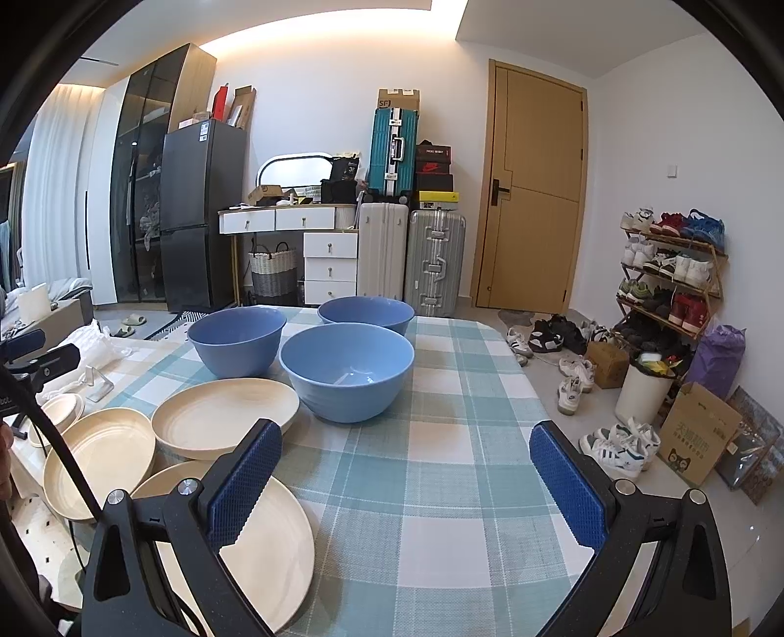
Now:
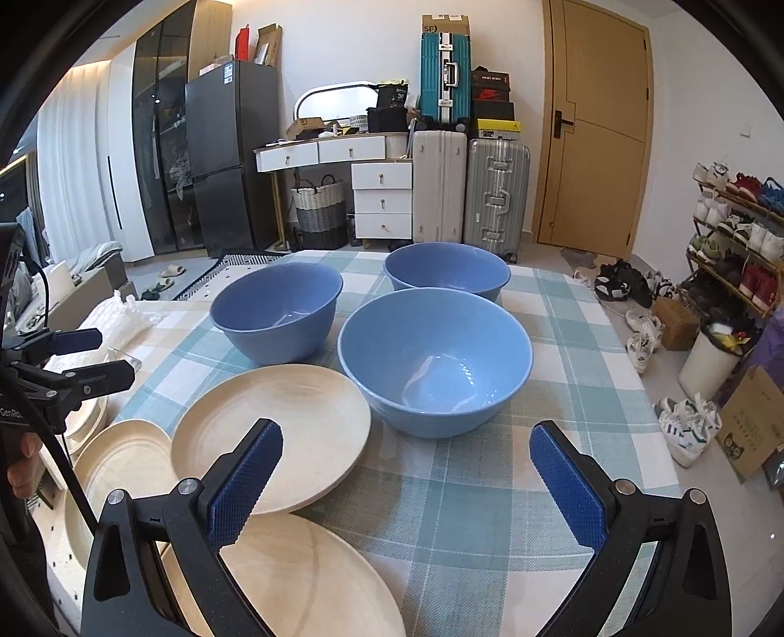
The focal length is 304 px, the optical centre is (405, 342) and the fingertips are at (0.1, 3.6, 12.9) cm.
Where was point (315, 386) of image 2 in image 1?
[262, 393]
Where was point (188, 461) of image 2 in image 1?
[162, 435]
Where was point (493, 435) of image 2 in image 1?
[395, 426]
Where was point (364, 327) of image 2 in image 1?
[299, 345]
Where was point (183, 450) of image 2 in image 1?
[159, 431]
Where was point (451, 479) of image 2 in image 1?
[360, 452]
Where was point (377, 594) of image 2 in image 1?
[298, 524]
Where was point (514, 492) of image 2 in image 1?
[409, 462]
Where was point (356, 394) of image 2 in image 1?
[292, 395]
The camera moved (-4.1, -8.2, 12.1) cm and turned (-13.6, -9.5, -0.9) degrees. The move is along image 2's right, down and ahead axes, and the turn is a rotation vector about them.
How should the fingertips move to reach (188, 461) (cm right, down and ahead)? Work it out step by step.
Match in image 1: (162, 435)
Lens distortion: large, but it has little effect on this depth
With the camera's turn undone = (162, 435) rotated by (13.6, 9.5, 0.9) degrees = (242, 352)
Shift in y = 352 − 461 = -109 px
Pixels from centre = 352 − 342 = 10 px
Depth = (focal length × move down − pixels from centre × move ahead) / shift = (304 × (-8.2) − 10 × 12.1) / (-109) = (-2492.8 − 121) / (-109) = -2613.8 / (-109) = 24.0 cm
Right of the camera ≈ -22.9 cm
Down from the camera ≈ 12.6 cm
Offset = (right, down, depth) − fingertips = (-22.9, 12.6, 24.0) − (0.1, 3.6, 12.9) = (-23.0, 9.0, 11.1) cm
Would closing now pinch that exact spot? no
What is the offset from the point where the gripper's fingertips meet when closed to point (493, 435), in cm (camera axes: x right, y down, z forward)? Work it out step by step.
Match in image 1: (395, 426)
Lens distortion: small
With the camera's turn undone = (395, 426) rotated by (13.6, 9.5, 0.9) degrees = (445, 352)
Shift in y = 352 − 435 = -83 px
Pixels from centre = 352 − 342 = 10 px
Depth = (focal length × move down − pixels from centre × move ahead) / shift = (304 × (-8.2) − 10 × 12.1) / (-83) = (-2492.8 − 121) / (-83) = -2613.8 / (-83) = 31.5 cm
Right of the camera ≈ 9.7 cm
Down from the camera ≈ 10.3 cm
Offset = (right, down, depth) − fingertips = (9.7, 10.3, 31.5) − (0.1, 3.6, 12.9) = (9.6, 6.7, 18.6) cm
Would closing now pinch that exact spot? no
